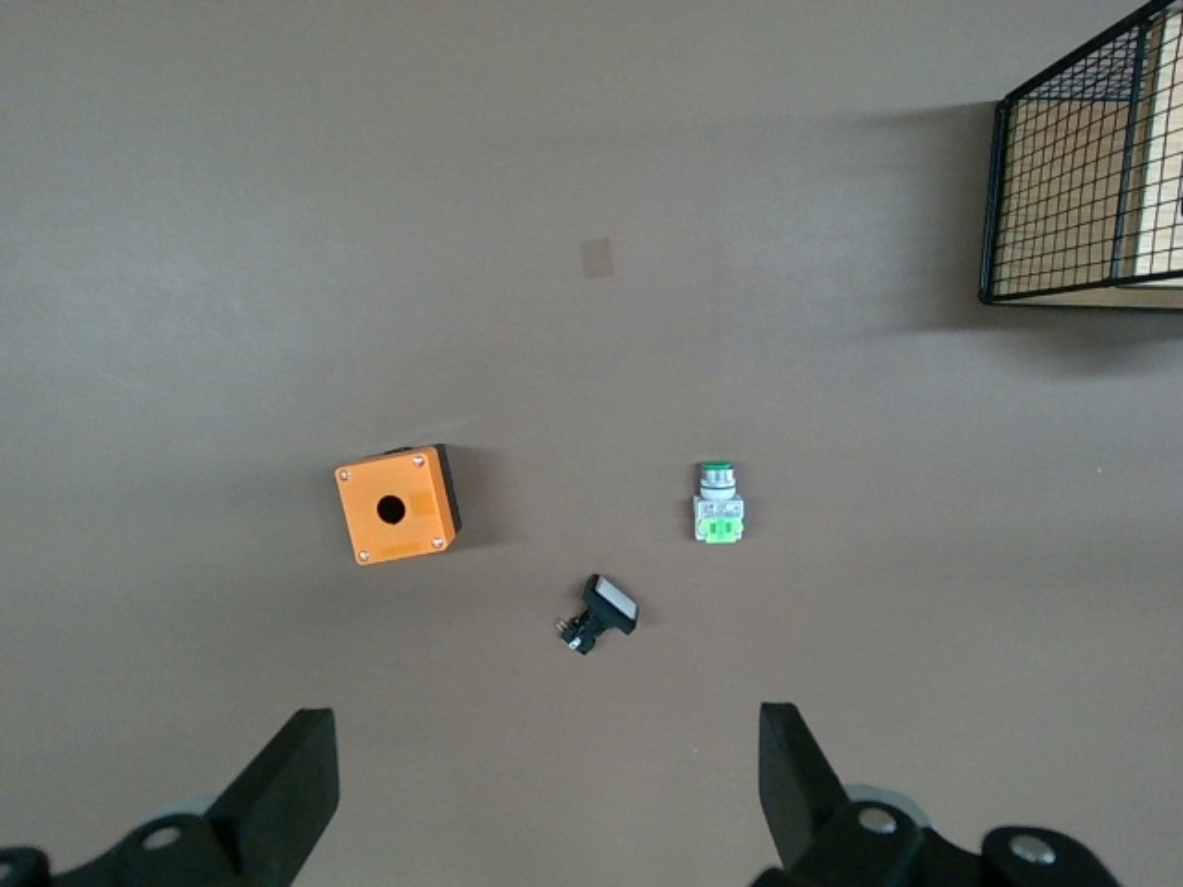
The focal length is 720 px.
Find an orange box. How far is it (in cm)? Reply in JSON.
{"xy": [396, 494], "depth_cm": 53.7}
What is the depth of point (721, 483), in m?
0.577
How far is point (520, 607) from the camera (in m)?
0.614
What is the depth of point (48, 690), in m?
0.623
